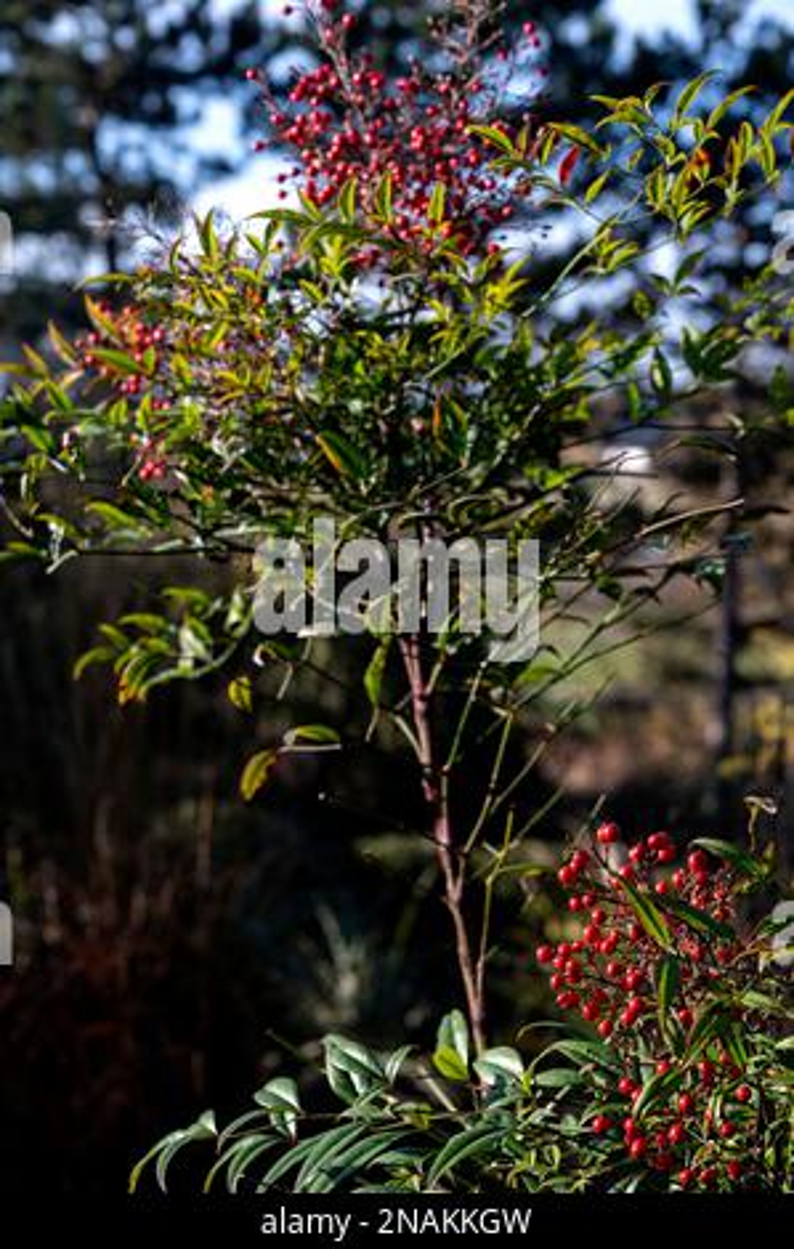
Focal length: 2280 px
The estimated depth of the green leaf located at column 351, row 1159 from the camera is 1.2 meters.
